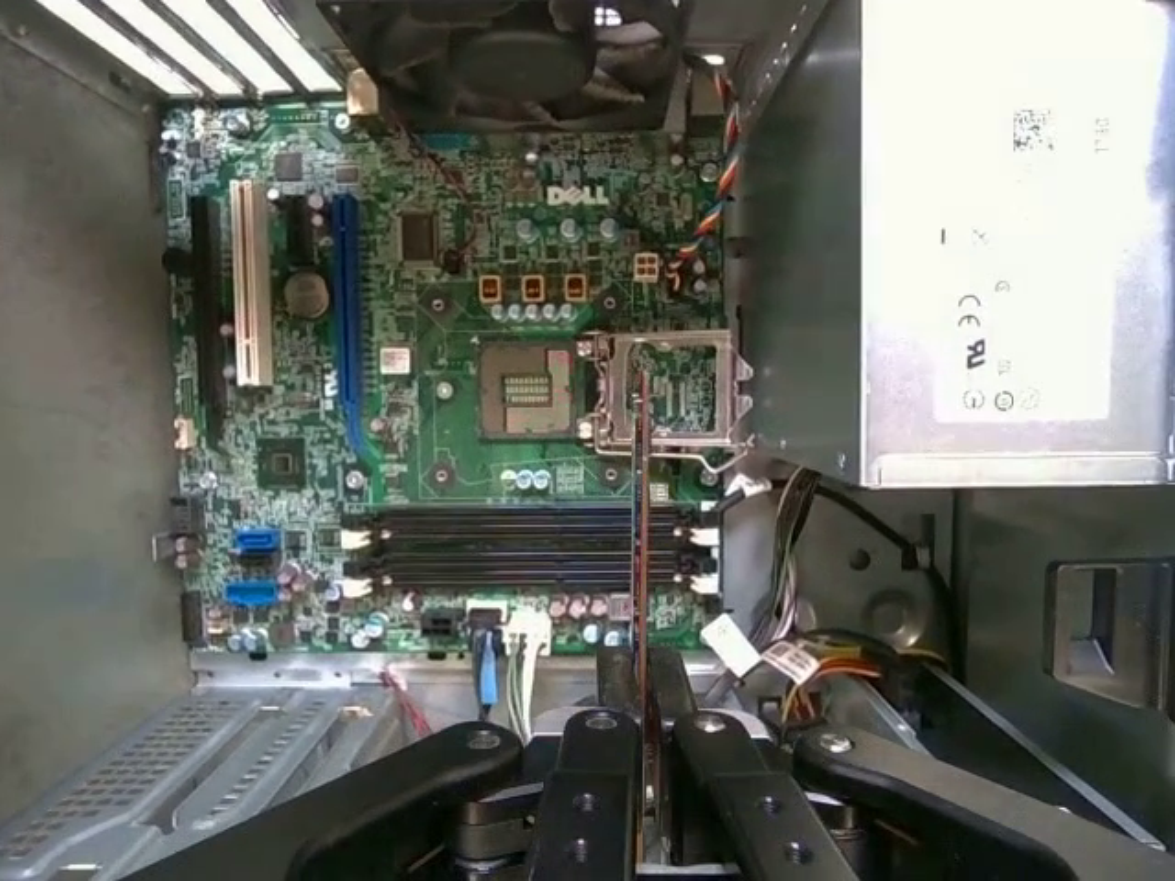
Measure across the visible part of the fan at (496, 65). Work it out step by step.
Real size ≈ 9.1 cm
Opposite edges: (362, 65), (678, 65)
Apparent size = 678 - 362 = 316 px
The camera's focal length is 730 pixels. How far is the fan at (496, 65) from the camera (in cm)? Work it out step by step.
Distance from the camera = focal length · real size / apparent size = 730 · 9.1 / 316 = 21.0 cm
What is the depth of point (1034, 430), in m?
0.18
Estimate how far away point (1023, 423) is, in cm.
17.7
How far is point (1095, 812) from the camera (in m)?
0.20
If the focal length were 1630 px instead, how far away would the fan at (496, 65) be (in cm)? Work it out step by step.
Distance from the camera = focal length · real size / apparent size = 1630 · 9.1 / 316 = 46.9 cm
